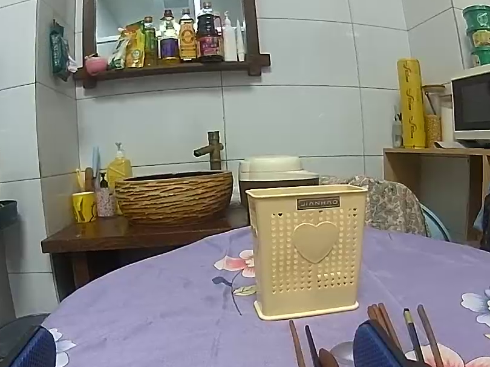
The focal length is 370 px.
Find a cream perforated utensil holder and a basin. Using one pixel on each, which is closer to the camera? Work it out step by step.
Cream perforated utensil holder: at (309, 230), depth ≈ 41.8 cm
Basin: at (184, 198), depth ≈ 105.0 cm
Compare the depths: 41.8 < 105.0
Closer to the camera: cream perforated utensil holder
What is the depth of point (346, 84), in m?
1.423
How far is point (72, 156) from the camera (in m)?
1.358
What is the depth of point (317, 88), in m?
1.425
